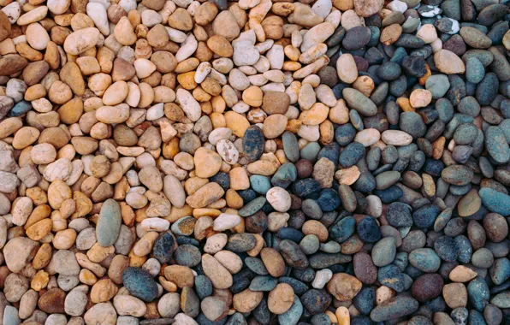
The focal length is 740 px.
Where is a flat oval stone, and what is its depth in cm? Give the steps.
Position in the image: (109, 223)
Edge pixels: (105, 246), (112, 199)
Span in the image = sqrt((112 - 105)^2 + (246 - 199)^2) = 48 px
True span ≈ 4.4 cm
Distance = focal length * true span / span in the image = 740 * 4.4 / 48 = 67.8 cm
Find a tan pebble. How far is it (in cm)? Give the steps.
Position in the image: (344, 286)
Edge pixels: (327, 285), (360, 288)
Span in the image = sqrt((360 - 327)^2 + (288 - 285)^2) = 33 px
True span ≈ 3.1 cm
Distance = focal length * true span / span in the image = 740 * 3.1 / 33 = 69.5 cm
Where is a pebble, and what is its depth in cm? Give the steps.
Position in the image: (139, 284)
Edge pixels: (124, 269), (155, 298)
Span in the image = sqrt((155 - 124)^2 + (298 - 269)^2) = 42 px
True span ≈ 3.8 cm
Distance = focal length * true span / span in the image = 740 * 3.8 / 42 = 67.0 cm
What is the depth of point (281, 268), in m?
0.685
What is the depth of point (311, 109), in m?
0.745
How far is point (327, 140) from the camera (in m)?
0.743
